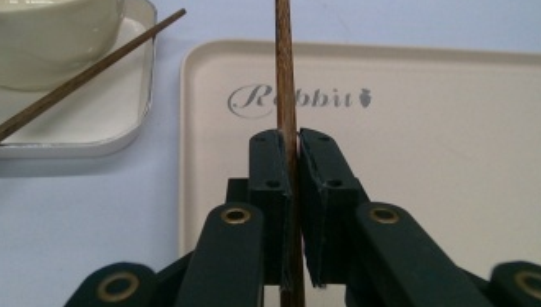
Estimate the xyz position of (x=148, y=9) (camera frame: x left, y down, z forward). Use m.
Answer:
(0.090, -0.106, 0.253)

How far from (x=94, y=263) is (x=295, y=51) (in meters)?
0.19

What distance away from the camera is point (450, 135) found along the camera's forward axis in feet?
0.79

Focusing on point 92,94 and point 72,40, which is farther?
point 92,94

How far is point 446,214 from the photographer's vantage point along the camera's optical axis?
19.9cm

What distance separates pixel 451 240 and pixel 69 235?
0.611 ft

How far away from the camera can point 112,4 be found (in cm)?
17.9

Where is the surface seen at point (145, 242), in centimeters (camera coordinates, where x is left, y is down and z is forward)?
(5.7, 4.0, 16.0)

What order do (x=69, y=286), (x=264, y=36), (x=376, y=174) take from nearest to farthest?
(x=69, y=286) < (x=376, y=174) < (x=264, y=36)

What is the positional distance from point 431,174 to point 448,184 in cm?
1.0

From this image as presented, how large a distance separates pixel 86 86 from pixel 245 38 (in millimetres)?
112

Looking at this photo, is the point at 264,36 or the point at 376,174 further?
the point at 264,36

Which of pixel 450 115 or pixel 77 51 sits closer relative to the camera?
pixel 77 51

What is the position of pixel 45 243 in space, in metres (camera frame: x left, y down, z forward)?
(0.099, 0.039, 0.151)

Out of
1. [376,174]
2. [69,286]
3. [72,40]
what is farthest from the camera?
[376,174]

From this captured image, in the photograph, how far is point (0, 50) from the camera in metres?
0.16

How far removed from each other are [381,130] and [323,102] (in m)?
0.04

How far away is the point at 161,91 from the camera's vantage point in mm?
224

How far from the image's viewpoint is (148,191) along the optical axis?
0.581 ft

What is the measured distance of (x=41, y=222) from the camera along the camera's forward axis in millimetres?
157

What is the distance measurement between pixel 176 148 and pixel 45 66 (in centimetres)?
7.9

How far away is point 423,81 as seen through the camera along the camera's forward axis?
10.79 inches

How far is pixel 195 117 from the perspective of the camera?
0.692ft
